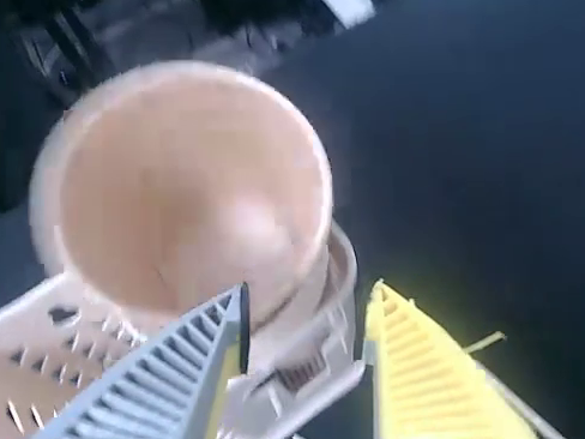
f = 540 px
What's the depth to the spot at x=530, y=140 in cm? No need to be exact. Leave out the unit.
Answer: 38
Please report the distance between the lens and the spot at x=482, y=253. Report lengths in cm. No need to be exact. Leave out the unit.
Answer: 35
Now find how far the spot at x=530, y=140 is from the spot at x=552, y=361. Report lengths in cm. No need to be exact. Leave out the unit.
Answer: 15
